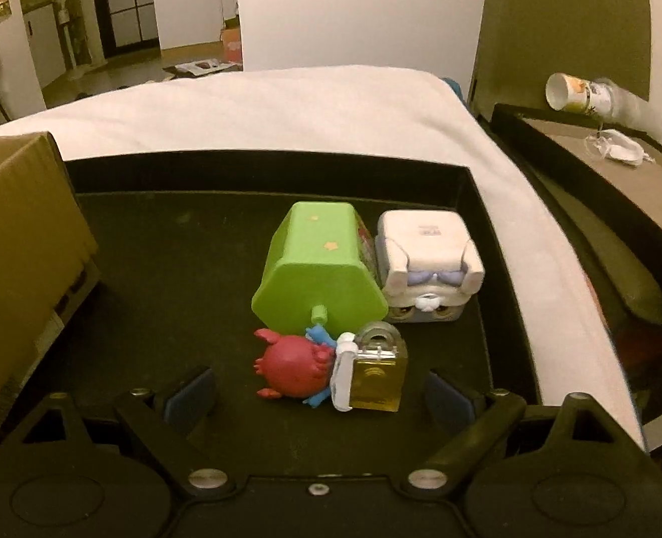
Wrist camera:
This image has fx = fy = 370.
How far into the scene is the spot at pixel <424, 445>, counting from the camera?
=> 13.1 cm
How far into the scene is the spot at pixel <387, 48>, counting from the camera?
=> 114.8 cm
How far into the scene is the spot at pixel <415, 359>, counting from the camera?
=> 15.7 cm
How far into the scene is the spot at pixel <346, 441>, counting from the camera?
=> 13.2 cm
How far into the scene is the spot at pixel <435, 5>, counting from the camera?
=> 101.9 cm
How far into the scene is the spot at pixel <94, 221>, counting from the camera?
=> 22.7 cm
